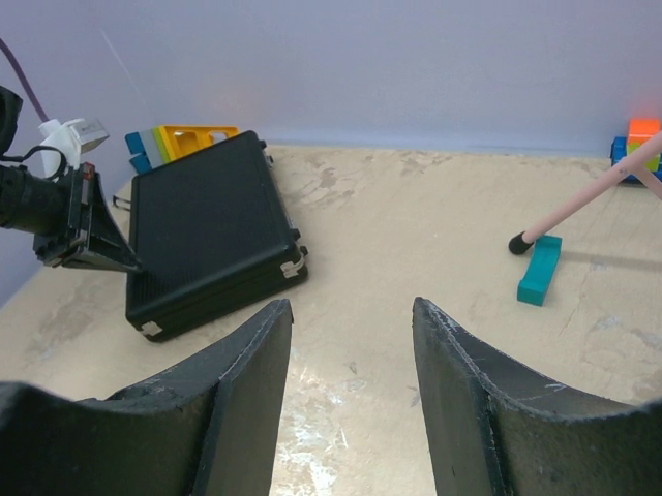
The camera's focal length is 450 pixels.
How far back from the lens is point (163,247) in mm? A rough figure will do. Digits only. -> 569
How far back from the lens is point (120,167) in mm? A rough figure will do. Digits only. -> 884
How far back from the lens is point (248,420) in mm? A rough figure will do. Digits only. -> 89
